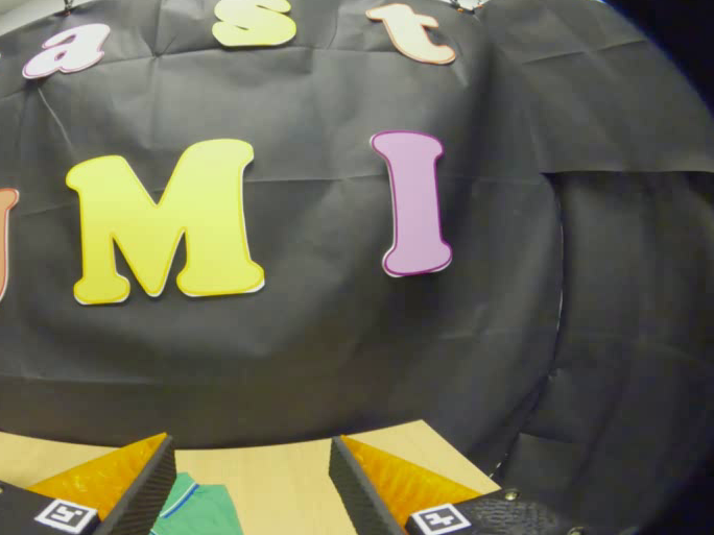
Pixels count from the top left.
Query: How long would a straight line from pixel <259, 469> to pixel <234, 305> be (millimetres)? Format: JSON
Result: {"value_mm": 339}
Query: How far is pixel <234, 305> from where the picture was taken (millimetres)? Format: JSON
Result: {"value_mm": 527}
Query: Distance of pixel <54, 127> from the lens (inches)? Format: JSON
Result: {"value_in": 16.5}
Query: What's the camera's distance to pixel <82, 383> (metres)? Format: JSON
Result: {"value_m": 0.418}
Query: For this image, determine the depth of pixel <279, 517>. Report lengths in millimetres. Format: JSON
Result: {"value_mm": 350}
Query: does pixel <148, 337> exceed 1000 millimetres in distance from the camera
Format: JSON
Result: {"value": false}
